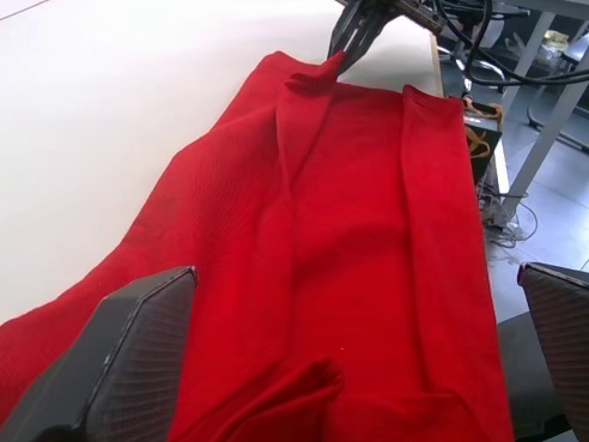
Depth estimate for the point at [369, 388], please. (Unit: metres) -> roughly 0.167 metres
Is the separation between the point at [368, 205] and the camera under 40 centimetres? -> yes
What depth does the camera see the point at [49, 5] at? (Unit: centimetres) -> roughly 46.5 centimetres
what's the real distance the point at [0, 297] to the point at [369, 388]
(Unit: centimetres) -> roughly 15.0 centimetres
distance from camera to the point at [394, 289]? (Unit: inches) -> roughly 8.3 inches
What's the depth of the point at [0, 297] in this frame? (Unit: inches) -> roughly 7.5 inches
